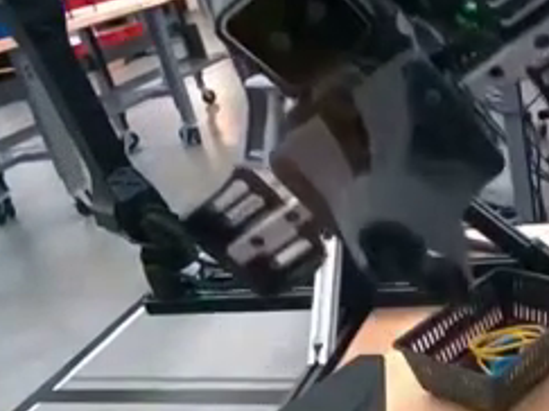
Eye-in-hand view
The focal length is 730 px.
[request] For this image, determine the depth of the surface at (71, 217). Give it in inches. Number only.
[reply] 178.2
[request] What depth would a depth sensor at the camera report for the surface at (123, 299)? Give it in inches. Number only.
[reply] 126.2
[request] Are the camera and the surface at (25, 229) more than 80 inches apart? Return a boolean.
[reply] True
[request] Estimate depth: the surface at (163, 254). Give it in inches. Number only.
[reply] 35.5
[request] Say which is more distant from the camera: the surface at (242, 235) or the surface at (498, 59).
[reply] surface at (242, 235)
